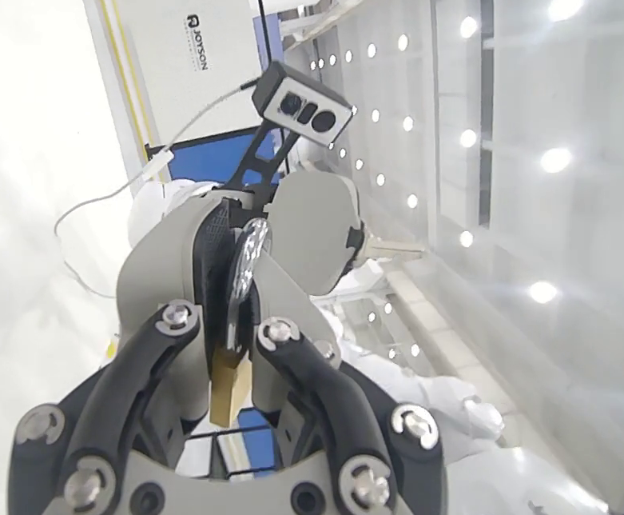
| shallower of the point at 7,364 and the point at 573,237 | The point at 7,364 |
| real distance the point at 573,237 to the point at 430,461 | 524.4cm |
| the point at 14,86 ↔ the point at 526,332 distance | 595.8cm |
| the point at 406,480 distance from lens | 7.3cm |
